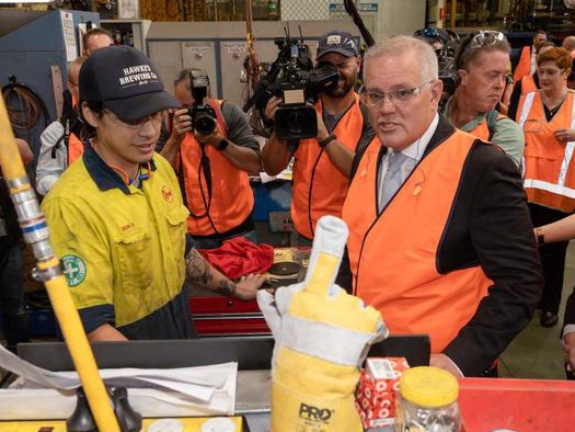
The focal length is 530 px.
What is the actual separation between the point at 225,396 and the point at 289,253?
2215 mm

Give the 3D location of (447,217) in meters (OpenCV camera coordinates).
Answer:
(0.44, 0.00, 1.47)

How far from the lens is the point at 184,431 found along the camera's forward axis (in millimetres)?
821

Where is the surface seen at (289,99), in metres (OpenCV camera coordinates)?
(0.01, -0.57, 2.57)

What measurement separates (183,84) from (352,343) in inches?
101

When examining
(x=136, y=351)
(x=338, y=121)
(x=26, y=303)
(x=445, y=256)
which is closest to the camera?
(x=136, y=351)

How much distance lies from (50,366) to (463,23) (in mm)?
21942

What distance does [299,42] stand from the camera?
2973 millimetres

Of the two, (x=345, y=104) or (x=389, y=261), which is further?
(x=345, y=104)

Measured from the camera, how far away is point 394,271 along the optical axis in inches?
59.4

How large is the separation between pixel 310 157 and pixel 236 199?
56 cm

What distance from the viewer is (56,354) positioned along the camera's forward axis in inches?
39.4

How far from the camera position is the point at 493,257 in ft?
4.72

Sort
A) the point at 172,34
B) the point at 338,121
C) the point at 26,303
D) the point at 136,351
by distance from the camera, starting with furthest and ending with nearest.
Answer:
the point at 172,34, the point at 26,303, the point at 338,121, the point at 136,351

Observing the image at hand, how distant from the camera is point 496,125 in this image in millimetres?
2437

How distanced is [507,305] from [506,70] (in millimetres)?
1340

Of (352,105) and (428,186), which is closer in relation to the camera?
(428,186)

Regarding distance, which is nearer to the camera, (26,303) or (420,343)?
(420,343)

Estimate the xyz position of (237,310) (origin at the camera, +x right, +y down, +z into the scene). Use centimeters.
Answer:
(-26, 49, 277)

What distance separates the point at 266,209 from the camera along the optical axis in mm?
4609

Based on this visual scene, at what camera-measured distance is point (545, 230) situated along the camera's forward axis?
2.07 metres

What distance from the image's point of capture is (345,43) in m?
2.74

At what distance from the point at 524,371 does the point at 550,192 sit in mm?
1192
